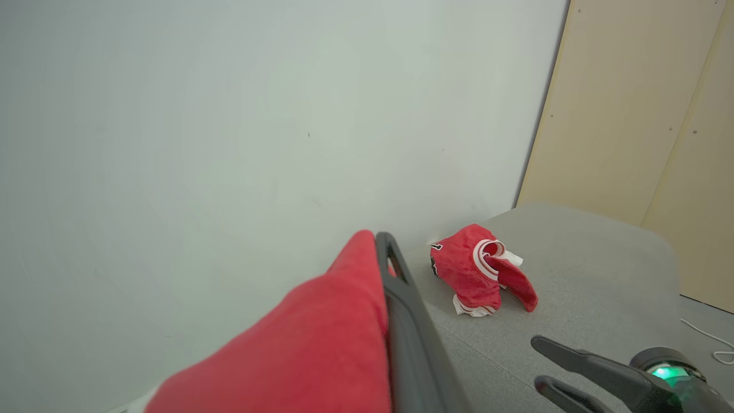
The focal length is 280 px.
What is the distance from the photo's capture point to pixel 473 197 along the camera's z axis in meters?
1.306

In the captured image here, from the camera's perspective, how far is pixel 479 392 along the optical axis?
418 millimetres

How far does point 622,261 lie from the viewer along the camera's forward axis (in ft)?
2.192

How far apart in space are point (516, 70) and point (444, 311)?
119.2cm

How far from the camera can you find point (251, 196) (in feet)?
1.962

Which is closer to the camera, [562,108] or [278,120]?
[278,120]

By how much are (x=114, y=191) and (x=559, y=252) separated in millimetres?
929

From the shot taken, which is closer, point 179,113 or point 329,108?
point 179,113

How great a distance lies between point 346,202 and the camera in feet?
2.584

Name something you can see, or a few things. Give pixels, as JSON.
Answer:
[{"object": "shorts", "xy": [320, 332]}]

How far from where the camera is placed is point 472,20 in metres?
0.903

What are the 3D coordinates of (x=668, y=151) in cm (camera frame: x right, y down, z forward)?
(119.5, -26.8, 104.5)

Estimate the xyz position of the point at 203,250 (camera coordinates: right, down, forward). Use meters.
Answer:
(-0.335, 0.064, 0.563)

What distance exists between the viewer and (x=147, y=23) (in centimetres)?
40.1

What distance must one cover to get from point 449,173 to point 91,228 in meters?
1.036

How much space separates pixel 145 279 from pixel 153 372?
224 mm

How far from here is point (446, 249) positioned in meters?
0.514

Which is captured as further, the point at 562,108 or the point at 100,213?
the point at 562,108
